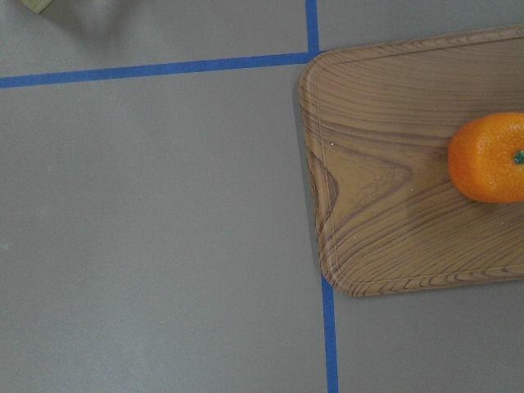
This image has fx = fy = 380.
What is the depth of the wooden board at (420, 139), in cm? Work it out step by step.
Physical size ≈ 21.4 cm
Edges: (409, 41), (437, 287)
Apparent size = √((437 − 409)² + (287 − 41)²) = 248 px
Distance from the camera = focal length × physical size / apparent size = 380 × 21.4 / 248 = 32.8 cm
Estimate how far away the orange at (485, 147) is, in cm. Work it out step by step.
Physical size ≈ 6.5 cm
Edges: (485, 116), (485, 201)
Apparent size = 201 − 116 = 85 px
Distance from the camera = focal length × physical size / apparent size = 380 × 6.5 / 85 = 29.1 cm
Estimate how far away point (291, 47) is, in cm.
34.5
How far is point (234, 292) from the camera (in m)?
0.353
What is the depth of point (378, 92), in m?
0.330
